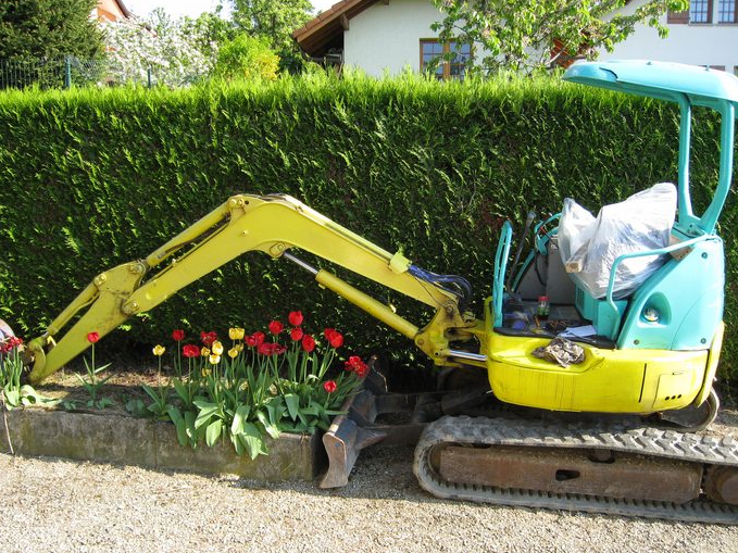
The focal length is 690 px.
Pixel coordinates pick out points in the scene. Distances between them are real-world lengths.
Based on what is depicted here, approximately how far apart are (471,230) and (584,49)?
8455 millimetres

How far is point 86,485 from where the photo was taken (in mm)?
4259

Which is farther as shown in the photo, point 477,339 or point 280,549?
point 477,339

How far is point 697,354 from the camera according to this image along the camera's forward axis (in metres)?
3.76

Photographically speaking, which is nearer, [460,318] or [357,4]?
[460,318]

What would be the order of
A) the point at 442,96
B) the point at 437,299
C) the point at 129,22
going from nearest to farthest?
1. the point at 437,299
2. the point at 442,96
3. the point at 129,22

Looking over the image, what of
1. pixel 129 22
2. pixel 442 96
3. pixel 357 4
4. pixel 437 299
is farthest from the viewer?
pixel 129 22

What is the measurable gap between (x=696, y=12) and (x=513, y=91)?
67.1 ft

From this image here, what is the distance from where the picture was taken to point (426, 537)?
377 centimetres

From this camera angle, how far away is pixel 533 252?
4927 mm

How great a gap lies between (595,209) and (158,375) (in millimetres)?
3987

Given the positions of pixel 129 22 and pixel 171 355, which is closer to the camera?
pixel 171 355

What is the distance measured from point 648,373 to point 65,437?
3677 mm

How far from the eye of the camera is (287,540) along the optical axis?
147 inches

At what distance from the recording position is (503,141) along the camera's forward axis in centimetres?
546

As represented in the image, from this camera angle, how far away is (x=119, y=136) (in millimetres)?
5846

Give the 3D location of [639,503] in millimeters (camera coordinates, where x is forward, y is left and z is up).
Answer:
(4006, -1551, -1303)

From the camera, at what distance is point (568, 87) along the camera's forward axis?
5360 mm

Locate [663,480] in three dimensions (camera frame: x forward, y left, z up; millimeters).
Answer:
(3929, -1654, -1148)

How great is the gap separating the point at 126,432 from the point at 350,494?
1.55 metres

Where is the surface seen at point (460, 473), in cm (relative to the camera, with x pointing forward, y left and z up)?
(411, -54, -117)

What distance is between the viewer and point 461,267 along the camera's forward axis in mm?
5646

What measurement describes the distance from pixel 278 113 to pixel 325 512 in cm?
319
